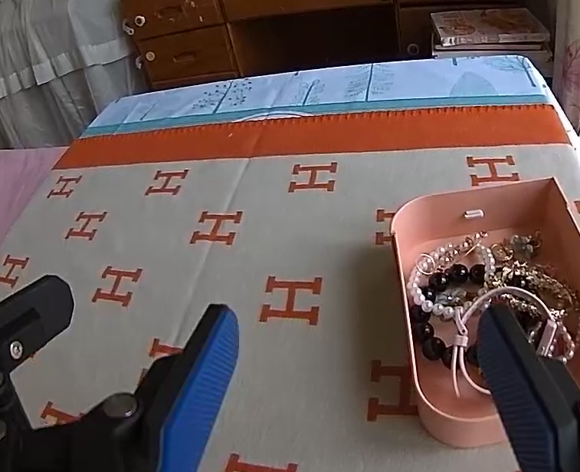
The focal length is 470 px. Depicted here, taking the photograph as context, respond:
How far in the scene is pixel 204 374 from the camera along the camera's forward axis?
100 mm

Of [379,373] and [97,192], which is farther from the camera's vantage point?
[97,192]

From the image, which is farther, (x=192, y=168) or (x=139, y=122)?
(x=139, y=122)

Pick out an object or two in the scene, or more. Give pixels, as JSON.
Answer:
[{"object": "pink tray", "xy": [436, 397]}]

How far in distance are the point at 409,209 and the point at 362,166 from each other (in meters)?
0.132

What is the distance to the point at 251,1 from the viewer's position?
119.9 centimetres

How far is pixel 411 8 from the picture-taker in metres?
1.090

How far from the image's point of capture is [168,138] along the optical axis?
59.6 cm

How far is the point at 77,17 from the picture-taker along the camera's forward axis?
4.192 ft

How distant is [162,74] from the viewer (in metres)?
1.439

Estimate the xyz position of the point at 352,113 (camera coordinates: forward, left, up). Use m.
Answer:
(0.531, -0.071, 0.142)

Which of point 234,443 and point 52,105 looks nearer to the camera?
point 234,443

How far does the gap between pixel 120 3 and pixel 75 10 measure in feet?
0.574

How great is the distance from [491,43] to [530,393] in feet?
3.091

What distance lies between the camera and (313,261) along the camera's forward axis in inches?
15.04

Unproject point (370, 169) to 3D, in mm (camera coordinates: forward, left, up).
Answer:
(450, -78, 65)

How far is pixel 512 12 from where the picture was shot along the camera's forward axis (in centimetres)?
90.6

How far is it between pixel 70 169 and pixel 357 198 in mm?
421
